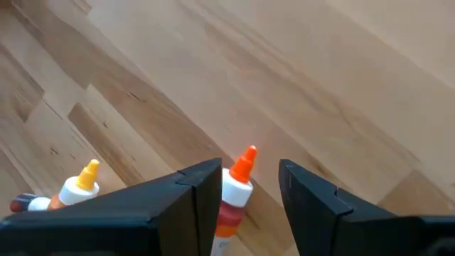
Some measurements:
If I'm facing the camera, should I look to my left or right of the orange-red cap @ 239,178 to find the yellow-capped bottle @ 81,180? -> Right
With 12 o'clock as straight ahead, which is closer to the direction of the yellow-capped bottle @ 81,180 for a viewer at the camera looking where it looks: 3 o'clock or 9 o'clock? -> 9 o'clock
